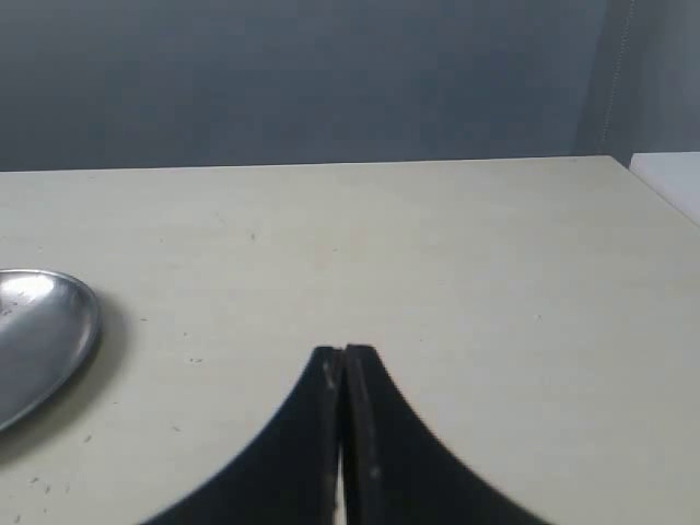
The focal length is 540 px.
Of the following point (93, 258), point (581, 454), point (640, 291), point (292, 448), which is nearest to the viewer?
point (292, 448)

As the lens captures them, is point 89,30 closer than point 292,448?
No

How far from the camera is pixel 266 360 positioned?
1.271 ft

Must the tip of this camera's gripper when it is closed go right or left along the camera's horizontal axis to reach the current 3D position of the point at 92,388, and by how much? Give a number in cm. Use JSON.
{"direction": "left", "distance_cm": 17.2}

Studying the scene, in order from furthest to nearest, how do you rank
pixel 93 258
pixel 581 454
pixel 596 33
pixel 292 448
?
pixel 596 33 → pixel 93 258 → pixel 581 454 → pixel 292 448

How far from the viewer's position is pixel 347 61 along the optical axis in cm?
82.5

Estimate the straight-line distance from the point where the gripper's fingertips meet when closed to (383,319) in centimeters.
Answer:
30.7

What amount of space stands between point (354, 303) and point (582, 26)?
644mm

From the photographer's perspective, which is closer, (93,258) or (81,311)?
(81,311)

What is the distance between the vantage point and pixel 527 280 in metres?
0.468

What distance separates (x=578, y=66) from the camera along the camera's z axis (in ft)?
2.813

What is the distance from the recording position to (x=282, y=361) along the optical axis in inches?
15.21

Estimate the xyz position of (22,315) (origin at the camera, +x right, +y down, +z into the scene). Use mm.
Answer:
(-254, 59, 424)

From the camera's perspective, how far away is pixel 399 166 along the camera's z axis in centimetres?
68.2

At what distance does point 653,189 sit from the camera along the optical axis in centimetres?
62.1

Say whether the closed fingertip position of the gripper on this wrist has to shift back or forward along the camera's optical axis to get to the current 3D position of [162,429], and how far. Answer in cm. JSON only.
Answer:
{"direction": "forward", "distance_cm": 21.7}

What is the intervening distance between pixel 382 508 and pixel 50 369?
1.238ft

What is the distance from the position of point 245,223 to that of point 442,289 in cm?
22.0

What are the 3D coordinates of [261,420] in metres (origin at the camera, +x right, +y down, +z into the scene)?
(-0.055, 0.114, 0.342)

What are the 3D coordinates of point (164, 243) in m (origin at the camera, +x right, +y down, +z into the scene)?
(-0.179, 0.003, 0.527)

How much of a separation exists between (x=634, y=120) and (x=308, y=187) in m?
0.555

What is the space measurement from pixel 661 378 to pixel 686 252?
0.188 m

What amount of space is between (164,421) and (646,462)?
0.949ft

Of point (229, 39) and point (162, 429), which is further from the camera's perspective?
point (229, 39)

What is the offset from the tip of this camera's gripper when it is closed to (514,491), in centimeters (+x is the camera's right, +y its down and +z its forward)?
(9.2, 10.6, 17.9)

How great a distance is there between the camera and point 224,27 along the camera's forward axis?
0.788 m

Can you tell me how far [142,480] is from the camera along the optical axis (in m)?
0.306
